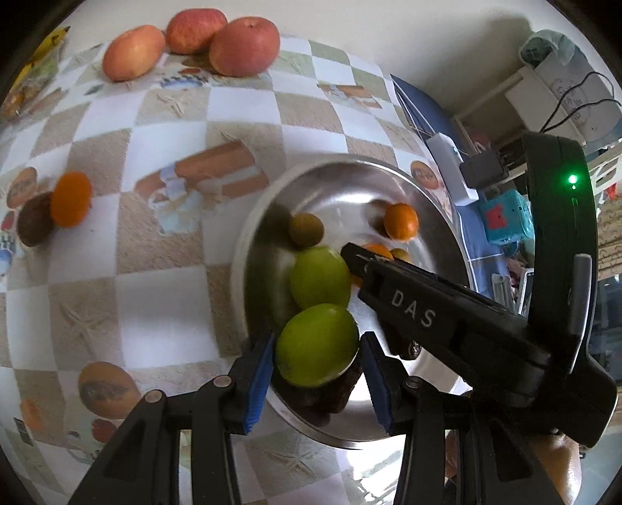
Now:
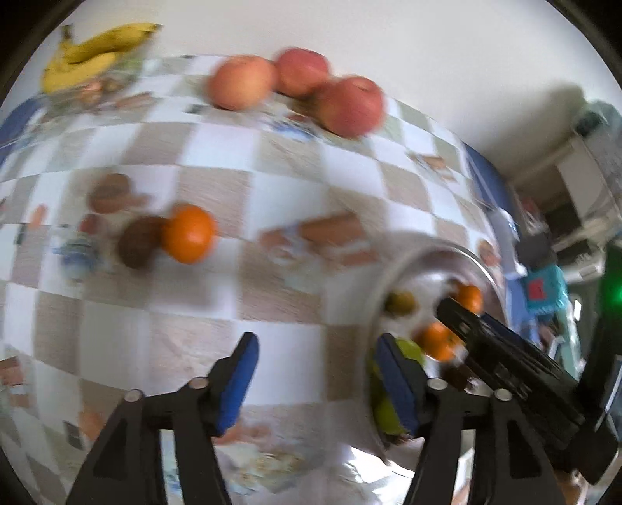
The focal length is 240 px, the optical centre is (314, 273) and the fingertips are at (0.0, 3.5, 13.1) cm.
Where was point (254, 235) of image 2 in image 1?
[132, 186]
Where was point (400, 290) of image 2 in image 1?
[302, 216]
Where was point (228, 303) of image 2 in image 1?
[108, 259]
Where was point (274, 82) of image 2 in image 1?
[166, 44]
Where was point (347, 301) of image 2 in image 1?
[231, 235]
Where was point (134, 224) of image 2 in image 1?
[29, 203]
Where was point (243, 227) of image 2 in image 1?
[122, 181]
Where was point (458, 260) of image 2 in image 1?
[376, 175]
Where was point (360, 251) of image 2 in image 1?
[247, 179]
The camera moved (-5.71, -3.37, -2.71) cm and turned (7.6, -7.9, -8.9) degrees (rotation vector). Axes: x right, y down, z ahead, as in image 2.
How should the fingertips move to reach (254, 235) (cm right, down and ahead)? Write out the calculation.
In image 1: (132, 186)
Lens distortion: too large to triangulate
Depth ≈ 17.8 cm
Right of the camera ≈ -4.6 cm
Down from the camera ≈ -2.9 cm
Offset = (right, down, depth) − fingertips = (-4.6, -2.9, 17.8) − (0.0, 3.5, 13.1) = (-4.6, -6.4, 4.7) cm
If I closed now, would that point be between the fingertips? no
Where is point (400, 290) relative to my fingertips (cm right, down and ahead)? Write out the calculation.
In image 1: (302, 216)
Lens distortion: too large to triangulate
Depth ≈ 19.9 cm
Right of the camera ≈ 7.5 cm
Down from the camera ≈ 1.5 cm
Offset = (right, down, depth) − fingertips = (7.5, 1.5, 19.9) − (0.0, 3.5, 13.1) = (7.5, -2.0, 6.8) cm
If I closed now, would that point be between the fingertips? no
